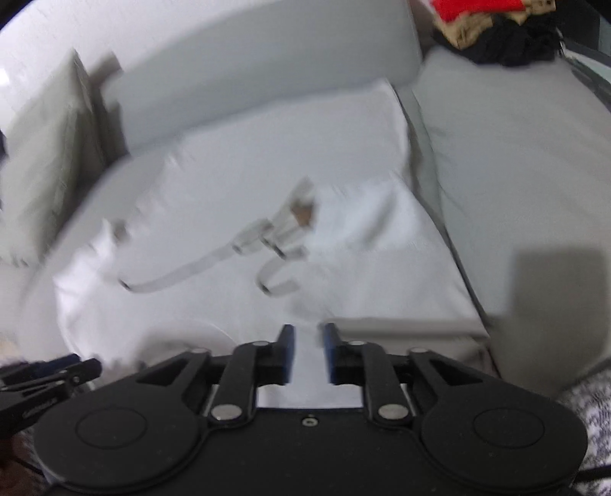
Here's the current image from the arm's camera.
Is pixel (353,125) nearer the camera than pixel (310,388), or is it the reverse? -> Pixel (310,388)
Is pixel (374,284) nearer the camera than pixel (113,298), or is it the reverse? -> Pixel (374,284)
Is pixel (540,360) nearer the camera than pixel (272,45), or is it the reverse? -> Pixel (540,360)
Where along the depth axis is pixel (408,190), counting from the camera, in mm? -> 270 mm
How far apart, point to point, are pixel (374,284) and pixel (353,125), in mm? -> 286 mm
